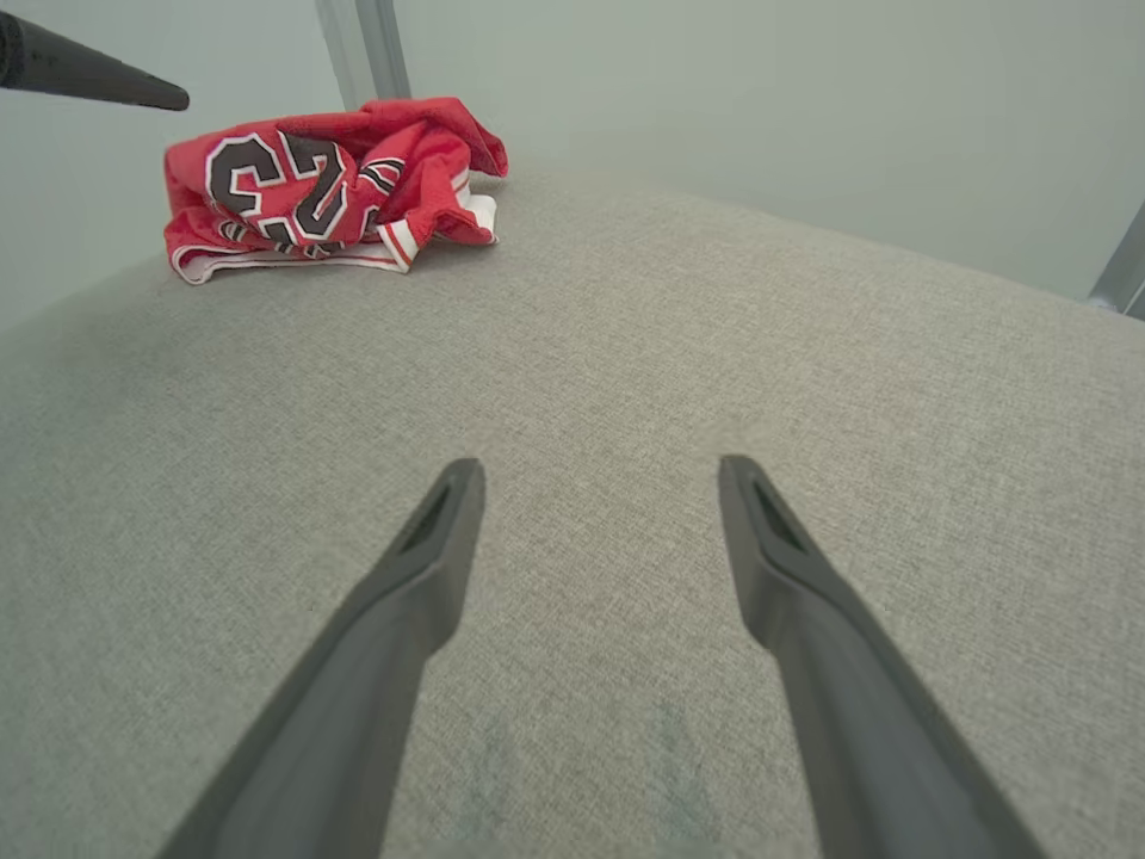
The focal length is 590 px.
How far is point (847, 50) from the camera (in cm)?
56.0
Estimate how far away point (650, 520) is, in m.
0.210
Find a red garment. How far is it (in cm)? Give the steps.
Pixel: (327, 186)
Opposite edges: (331, 113), (339, 262)
Apparent span = √((339 − 331)² + (262 − 113)²) = 149 px
True span ≈ 8.9 cm
Depth = focal length × true span ÷ apparent span = 590 × 8.9 ÷ 149 = 35.2 cm
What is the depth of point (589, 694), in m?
0.172
